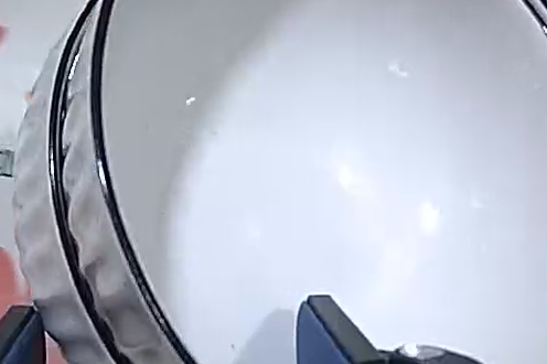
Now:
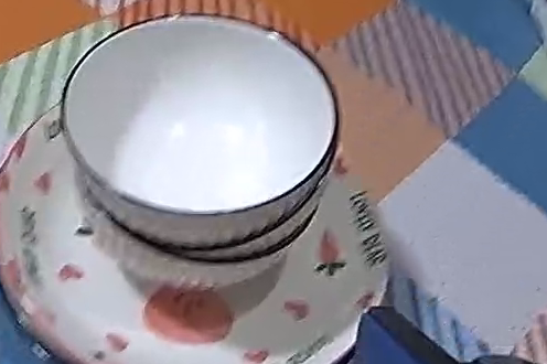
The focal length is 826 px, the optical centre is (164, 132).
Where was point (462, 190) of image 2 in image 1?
hidden
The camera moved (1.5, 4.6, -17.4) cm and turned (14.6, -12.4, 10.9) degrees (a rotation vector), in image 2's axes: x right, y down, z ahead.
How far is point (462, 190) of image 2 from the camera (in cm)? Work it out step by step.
In image 1: hidden, so can't triangulate
Depth ≈ 52.4 cm
